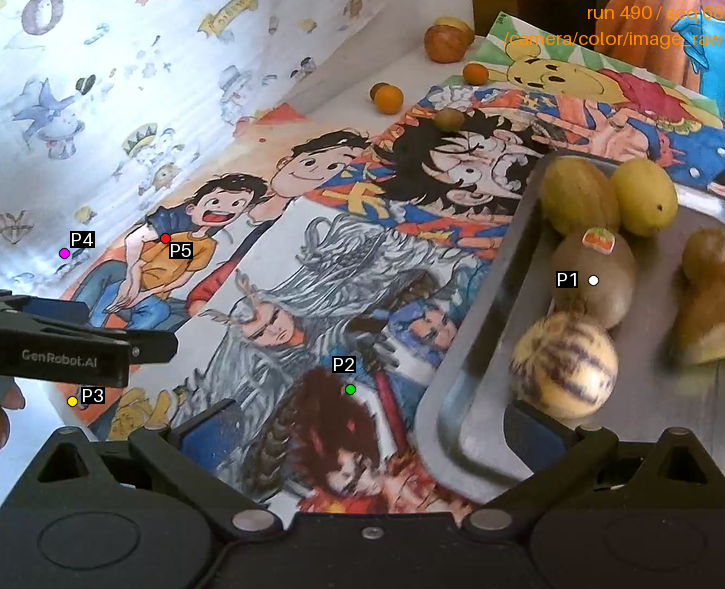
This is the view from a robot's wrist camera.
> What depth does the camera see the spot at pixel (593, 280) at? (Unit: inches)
Roughly 7.4 inches.
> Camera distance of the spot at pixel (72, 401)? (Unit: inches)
It's about 9.3 inches away.
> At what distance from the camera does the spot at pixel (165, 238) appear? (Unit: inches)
That's 13.3 inches.
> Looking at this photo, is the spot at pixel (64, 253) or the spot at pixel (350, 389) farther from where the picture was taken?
The spot at pixel (64, 253) sits farther back.
